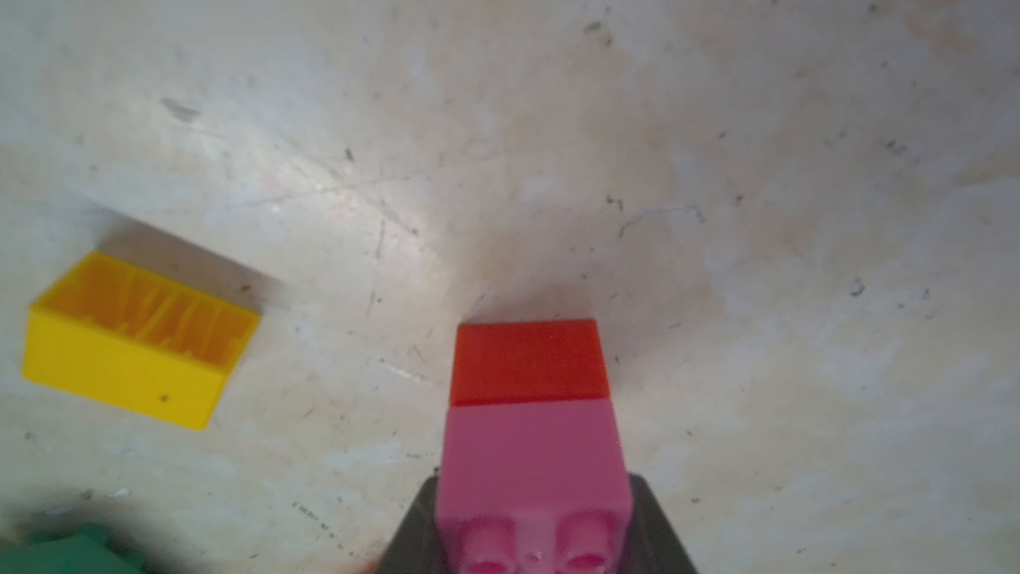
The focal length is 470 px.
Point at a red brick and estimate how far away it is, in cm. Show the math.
Pixel: (529, 363)
Opposite edges: (453, 366), (603, 357)
Size in the image = sqrt((603 - 453)^2 + (366 - 357)^2) = 150 px
True size: about 3.1 cm
Distance from the camera = focal length * true size / size in the image = 470 * 3.1 / 150 = 9.7 cm
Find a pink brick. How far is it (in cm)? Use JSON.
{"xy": [531, 455], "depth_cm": 8.1}
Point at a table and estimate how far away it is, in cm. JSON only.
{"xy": [820, 65], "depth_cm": 7.8}
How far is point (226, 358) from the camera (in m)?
0.092
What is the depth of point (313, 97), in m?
0.077
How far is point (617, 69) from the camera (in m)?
0.077
